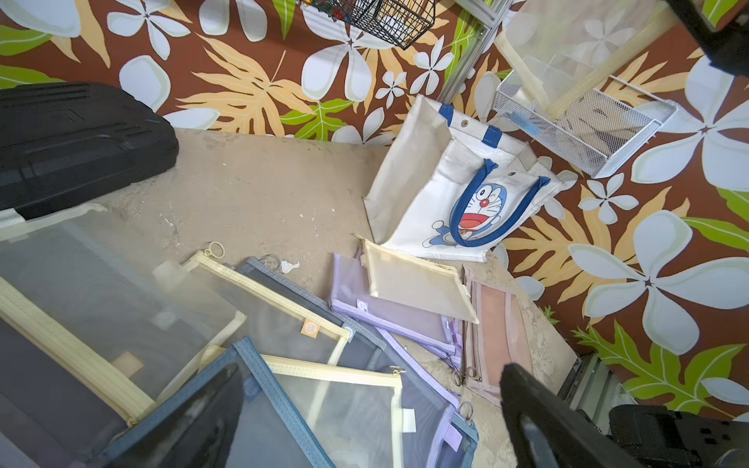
Q: Determine whether the canvas bag @ 421,190 is positioned to the right of the gripper in the frame. Answer yes or no.
A: Yes
